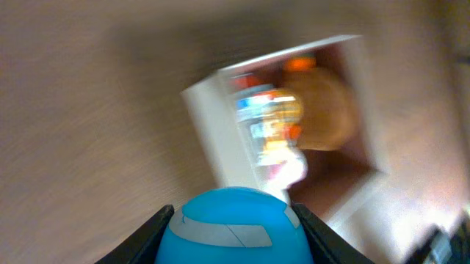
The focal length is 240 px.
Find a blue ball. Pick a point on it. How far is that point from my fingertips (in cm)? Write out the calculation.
Where the fingertips would meet: pixel (233, 216), depth ≈ 9.5 cm
Blue ball: pixel (236, 226), depth ≈ 7.2 cm
Forward = object depth − fingertip depth = 7.2 − 9.5 = -2.3 cm
Right of the fingertips ≈ 0.1 cm
Down from the fingertips ≈ -0.5 cm
Distance = √(forward² + right² + down²) = √((-2.3)² + 0.1² + (-0.5)²) = 2.4 cm
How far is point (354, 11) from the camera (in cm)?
44.0
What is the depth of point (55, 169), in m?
0.21
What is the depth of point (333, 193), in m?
0.32
